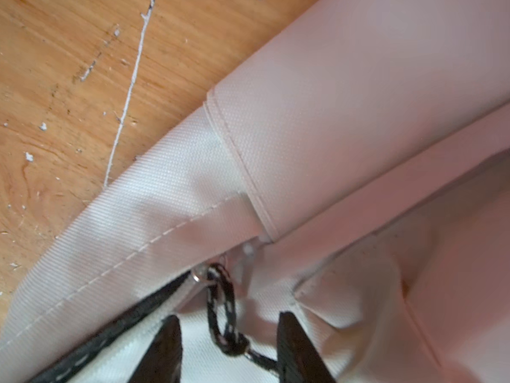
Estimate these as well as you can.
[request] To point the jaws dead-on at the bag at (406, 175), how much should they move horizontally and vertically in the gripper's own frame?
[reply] Right by 5.6 cm and up by 4.5 cm.
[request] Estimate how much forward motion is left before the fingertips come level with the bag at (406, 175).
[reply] Approx. 1.5 cm.
